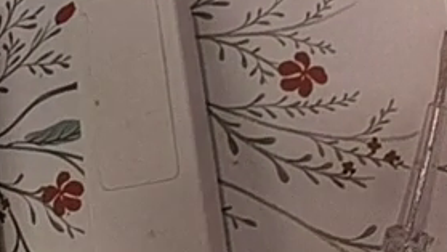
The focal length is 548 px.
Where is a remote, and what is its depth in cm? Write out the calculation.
Position in the image: (156, 198)
Endpoints: (94, 229), (221, 214)
Apparent size = √((221 - 94)² + (229 - 214)²) = 128 px
Real size ≈ 3.6 cm
Distance from the camera = focal length · real size / apparent size = 548 · 3.6 / 128 = 15.4 cm
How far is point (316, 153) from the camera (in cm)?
15.6
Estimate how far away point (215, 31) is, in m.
0.18
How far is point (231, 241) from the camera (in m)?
0.16
